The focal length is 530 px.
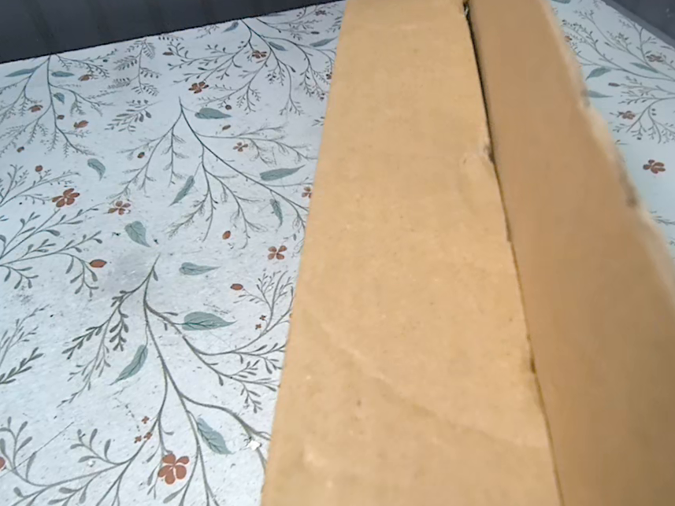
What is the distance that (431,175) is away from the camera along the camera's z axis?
0.445 feet

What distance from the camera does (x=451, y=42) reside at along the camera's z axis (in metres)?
0.185

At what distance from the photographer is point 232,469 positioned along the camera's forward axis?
10.74 inches

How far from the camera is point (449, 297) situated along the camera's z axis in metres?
0.106

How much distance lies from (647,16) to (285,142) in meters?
0.468

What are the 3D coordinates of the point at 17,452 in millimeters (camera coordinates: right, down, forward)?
(-160, 98, 298)

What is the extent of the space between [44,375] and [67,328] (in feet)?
0.103

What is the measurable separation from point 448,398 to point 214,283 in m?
0.290

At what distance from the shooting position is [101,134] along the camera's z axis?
0.501 meters

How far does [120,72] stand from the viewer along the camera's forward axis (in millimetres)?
574

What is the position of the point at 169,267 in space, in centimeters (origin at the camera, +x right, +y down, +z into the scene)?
(-10.8, 1.1, 37.9)

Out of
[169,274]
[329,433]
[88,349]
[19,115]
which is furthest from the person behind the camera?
[19,115]

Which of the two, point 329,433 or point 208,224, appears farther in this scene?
point 208,224

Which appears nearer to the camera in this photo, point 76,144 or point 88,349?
point 88,349

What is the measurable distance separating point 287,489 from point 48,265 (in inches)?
14.21

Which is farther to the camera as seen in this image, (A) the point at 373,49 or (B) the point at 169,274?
(B) the point at 169,274

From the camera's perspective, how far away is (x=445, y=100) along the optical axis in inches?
6.30

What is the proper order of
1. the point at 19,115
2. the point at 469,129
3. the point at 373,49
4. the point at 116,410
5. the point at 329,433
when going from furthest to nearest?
the point at 19,115 > the point at 116,410 > the point at 373,49 > the point at 469,129 > the point at 329,433

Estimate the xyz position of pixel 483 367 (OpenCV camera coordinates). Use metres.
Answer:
(0.027, 0.020, 0.093)

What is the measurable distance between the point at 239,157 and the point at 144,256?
0.372ft

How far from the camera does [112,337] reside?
1.127 feet

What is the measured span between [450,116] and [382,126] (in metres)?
0.020

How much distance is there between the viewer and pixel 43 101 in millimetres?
548
